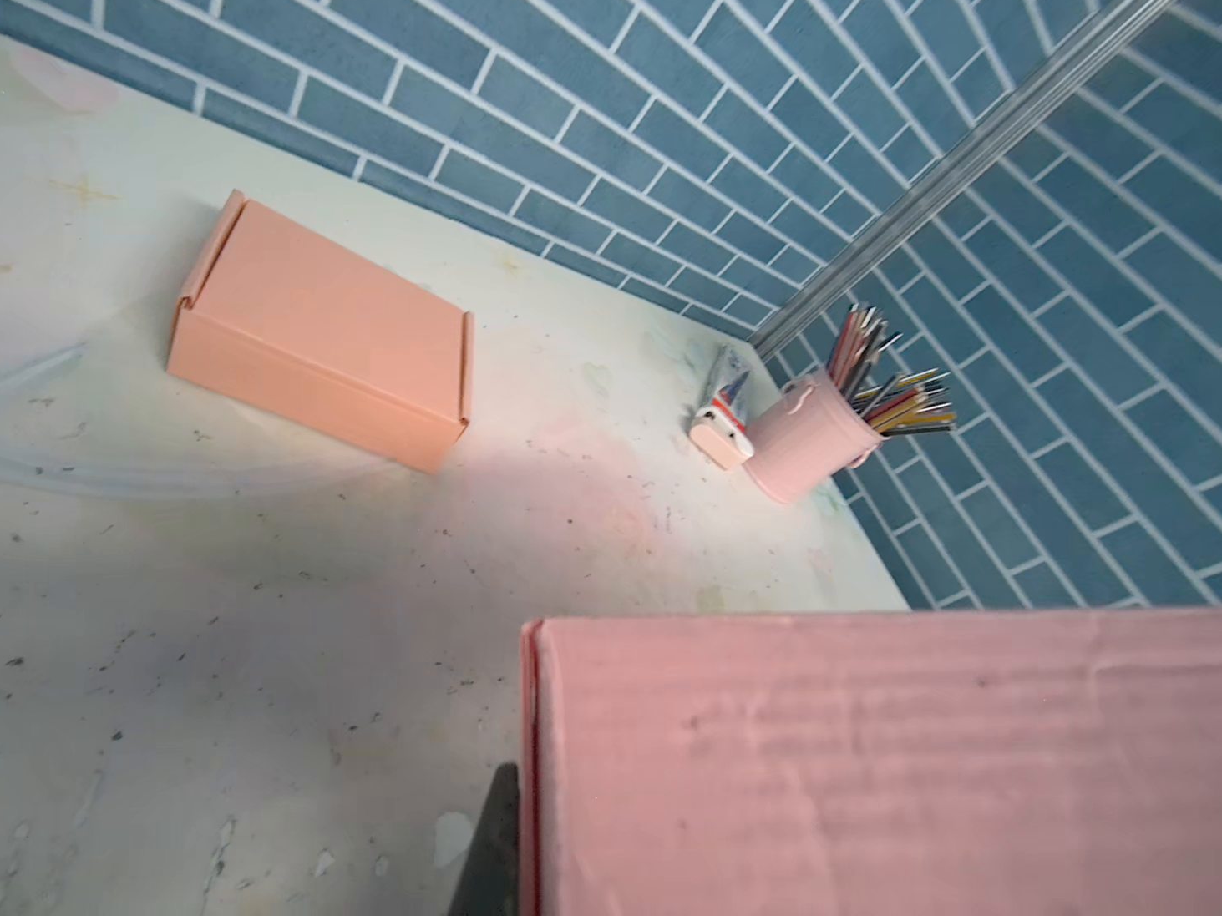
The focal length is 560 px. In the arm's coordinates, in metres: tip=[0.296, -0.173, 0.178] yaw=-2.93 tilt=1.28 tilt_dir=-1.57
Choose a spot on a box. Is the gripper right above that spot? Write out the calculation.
Box: at (303, 329)
Spot straight below the gripper: (530, 788)
Offset right in the image ≈ -0.058 m
Offset up in the image ≈ 0.224 m
Image right, in the arm's axes = (cos(yaw), sin(yaw)) = (cos(-2.93), sin(-2.93)) = (-0.978, -0.210)
Image up, in the arm's axes = (-sin(yaw), cos(yaw)) = (0.210, -0.978)
Move = offset right · image right + offset up · image up = -0.058 · (-0.978, -0.210) + 0.224 · (0.210, -0.978) = (0.104, -0.207) m
New position = tip + move = (0.296, -0.173) + (0.104, -0.207) = (0.400, -0.380) m
Distance to move = √(0.104² + (-0.207)²) = 0.232 m
Lined up (within 0.02 m)? 0.232 ≥ 0.02, so no
